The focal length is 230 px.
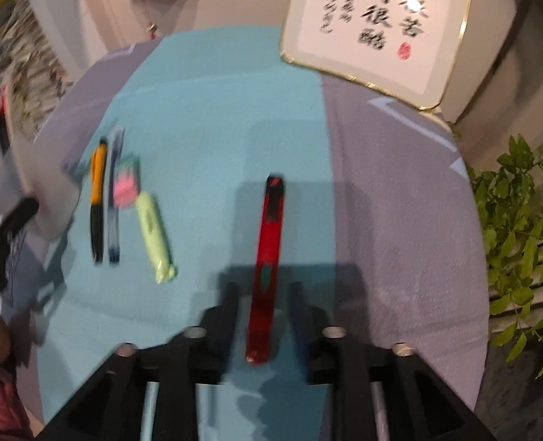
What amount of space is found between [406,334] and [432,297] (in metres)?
0.03

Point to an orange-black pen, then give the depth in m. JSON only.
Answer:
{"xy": [96, 204], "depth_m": 0.155}

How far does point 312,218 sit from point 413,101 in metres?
0.19

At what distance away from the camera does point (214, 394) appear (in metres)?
0.11

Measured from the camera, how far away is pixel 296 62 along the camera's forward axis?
0.22 metres

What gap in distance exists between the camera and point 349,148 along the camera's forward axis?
17.9cm

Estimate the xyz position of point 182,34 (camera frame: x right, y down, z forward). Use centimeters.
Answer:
(-15.1, -32.5, 28.8)

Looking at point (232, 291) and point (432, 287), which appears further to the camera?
point (432, 287)

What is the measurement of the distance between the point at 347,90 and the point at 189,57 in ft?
0.69

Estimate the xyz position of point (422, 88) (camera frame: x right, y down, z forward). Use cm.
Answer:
(16.4, -14.4, 18.3)

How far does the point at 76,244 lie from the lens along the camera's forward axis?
14.7 cm

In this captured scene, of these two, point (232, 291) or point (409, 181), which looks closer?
point (232, 291)

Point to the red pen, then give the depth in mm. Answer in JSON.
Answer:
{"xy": [267, 265], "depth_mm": 136}

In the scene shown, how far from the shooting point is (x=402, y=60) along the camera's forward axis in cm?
17.4

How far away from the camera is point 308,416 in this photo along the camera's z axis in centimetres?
10.5

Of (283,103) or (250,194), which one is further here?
(283,103)

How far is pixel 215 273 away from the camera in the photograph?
0.14 meters

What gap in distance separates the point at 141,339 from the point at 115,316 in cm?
2.7

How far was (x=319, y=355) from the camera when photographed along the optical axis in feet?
0.23
